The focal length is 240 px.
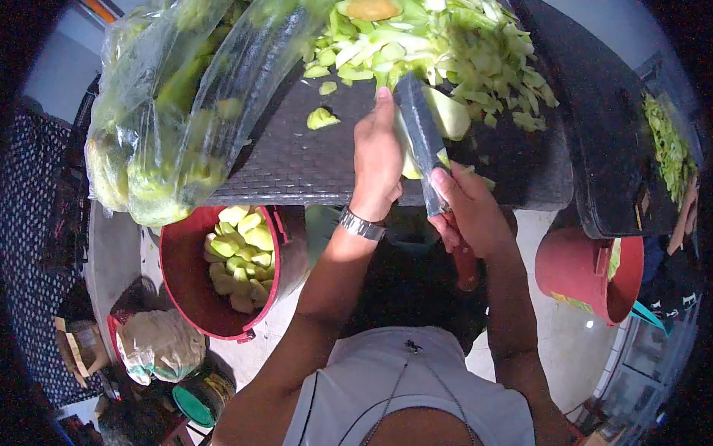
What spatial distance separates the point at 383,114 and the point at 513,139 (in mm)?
246

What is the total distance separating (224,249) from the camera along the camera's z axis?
0.709 metres

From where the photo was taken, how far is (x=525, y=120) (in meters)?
0.306

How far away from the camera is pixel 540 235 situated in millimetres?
957

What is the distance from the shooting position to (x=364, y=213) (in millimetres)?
264

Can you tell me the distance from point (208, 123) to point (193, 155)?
4.3 centimetres

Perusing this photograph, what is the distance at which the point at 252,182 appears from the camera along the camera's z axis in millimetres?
341

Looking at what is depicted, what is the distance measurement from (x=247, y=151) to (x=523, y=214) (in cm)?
123.0

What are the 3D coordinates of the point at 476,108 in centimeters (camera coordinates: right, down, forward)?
(19.4, -18.5, 31.0)

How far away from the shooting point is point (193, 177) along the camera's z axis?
24.4cm

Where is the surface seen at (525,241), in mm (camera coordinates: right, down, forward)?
(871, 96, 980)

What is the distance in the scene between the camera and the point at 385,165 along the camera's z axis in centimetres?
23.7

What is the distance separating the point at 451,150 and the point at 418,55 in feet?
0.559

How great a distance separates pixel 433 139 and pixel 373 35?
0.686ft

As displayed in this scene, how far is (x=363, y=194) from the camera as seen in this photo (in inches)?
10.14

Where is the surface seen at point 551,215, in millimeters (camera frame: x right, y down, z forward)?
(1077, -42, 961)

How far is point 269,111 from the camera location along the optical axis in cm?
34.2

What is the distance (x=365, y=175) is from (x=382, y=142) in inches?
1.65
